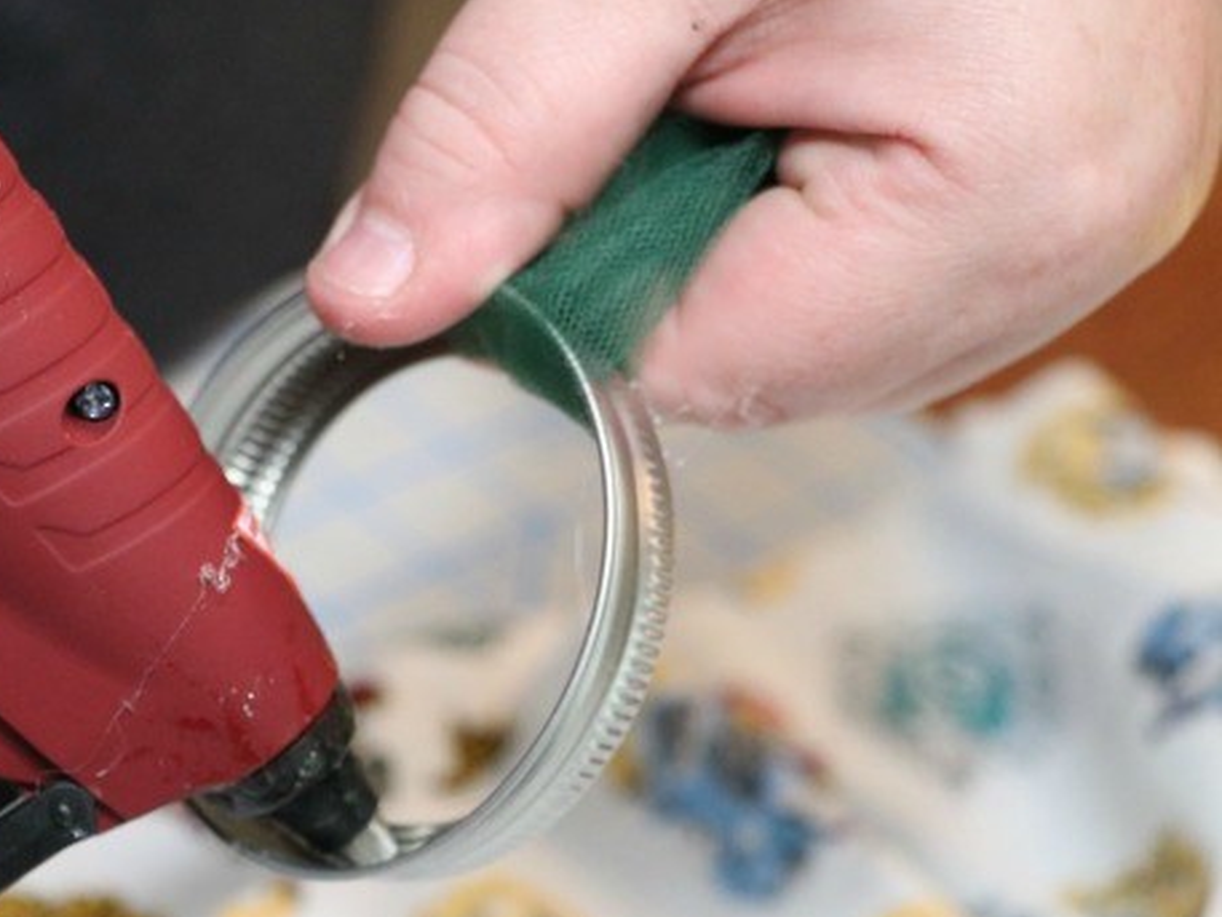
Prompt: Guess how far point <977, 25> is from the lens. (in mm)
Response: 387 millimetres.

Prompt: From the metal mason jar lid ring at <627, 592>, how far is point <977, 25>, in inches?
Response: 3.3 inches.

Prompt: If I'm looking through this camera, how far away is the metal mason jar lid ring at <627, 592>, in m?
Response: 0.366 metres.

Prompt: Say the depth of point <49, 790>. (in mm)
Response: 363 millimetres.

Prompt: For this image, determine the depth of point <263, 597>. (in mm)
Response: 359 millimetres.

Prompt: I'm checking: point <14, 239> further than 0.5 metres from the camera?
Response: No.

